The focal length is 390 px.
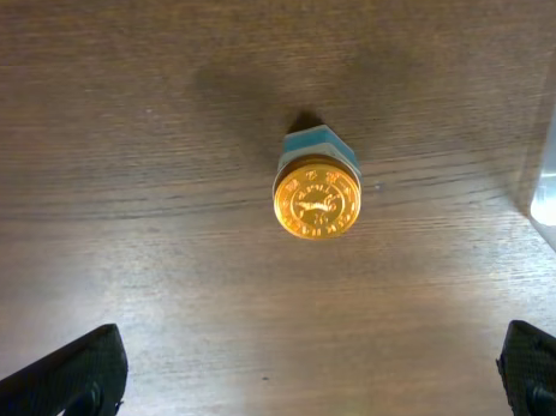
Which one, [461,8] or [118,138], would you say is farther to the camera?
[118,138]

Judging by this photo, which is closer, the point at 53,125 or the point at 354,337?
the point at 53,125

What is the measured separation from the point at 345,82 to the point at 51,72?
0.148 m

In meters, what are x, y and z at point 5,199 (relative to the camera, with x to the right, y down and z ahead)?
(-0.159, -0.005, 0.245)

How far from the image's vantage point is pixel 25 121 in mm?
219

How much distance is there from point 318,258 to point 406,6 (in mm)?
149

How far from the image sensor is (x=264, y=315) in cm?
27.4

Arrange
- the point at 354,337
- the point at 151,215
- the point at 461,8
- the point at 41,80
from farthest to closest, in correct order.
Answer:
the point at 354,337 → the point at 151,215 → the point at 41,80 → the point at 461,8

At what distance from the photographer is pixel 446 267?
0.245 m

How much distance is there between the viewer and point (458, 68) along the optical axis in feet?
0.609

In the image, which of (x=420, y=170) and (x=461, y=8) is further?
(x=420, y=170)

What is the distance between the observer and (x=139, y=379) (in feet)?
1.036

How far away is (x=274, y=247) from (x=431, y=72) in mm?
135

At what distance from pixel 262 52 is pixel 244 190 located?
0.250 feet

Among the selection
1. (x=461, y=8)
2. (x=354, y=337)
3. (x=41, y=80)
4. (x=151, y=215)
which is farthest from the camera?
(x=354, y=337)

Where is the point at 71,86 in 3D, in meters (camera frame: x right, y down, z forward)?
(-0.105, -0.062, 0.209)

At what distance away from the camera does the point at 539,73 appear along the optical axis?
0.183 metres

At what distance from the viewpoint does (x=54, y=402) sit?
0.245 feet

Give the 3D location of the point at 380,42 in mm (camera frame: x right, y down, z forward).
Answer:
(49, -80, 182)

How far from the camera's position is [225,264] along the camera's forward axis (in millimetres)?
255

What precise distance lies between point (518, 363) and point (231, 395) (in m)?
0.278

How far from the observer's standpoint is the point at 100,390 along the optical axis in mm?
89

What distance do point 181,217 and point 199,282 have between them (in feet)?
0.164
